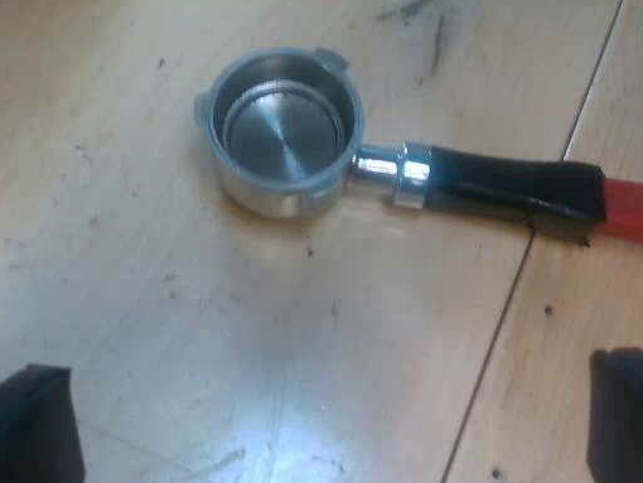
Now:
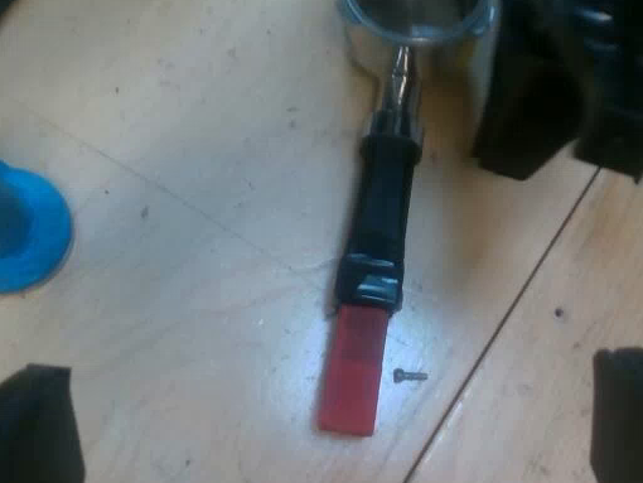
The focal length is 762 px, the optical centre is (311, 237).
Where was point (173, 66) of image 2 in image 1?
[24, 245]
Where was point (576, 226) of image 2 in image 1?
[497, 370]
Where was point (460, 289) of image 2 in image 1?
[385, 462]
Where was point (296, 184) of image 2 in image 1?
[184, 365]
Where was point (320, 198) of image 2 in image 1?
[214, 378]
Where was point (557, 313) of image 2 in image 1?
[494, 474]
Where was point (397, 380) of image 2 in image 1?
out of view
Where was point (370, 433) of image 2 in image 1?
out of view
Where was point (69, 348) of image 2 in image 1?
out of view
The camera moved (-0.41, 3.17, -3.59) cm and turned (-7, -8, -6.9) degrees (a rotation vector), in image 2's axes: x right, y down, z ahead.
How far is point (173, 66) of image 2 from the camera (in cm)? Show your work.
In image 1: (24, 245)
Lens distortion: small
With the camera's turn undone = (24, 245) rotated by (7, 8, 6.9) degrees = (145, 126)
Shift in y = 126 − 66 = 60 px
Pixels from centre = 126 − 237 = -111 px
Depth = (focal length × move down − pixels from centre × move ahead) / shift = (762 × 3.17 − (-111) × (-3.59)) / 60 = (2415.54 − 398.49) / 60 = 2017.05 / 60 = 33.6 cm
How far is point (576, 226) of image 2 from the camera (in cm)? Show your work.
In image 1: (497, 370)
Lens distortion: small
With the camera's turn undone = (497, 370) rotated by (7, 8, 6.9) degrees = (598, 308)
Shift in y = 308 − 226 = 82 px
Pixels from centre = 308 − 237 = 71 px
Depth = (focal length × move down − pixels from centre × move ahead) / shift = (762 × 3.17 − 71 × (-3.59)) / 82 = (2415.54 − (-254.89)) / 82 = 2670.43 / 82 = 32.6 cm
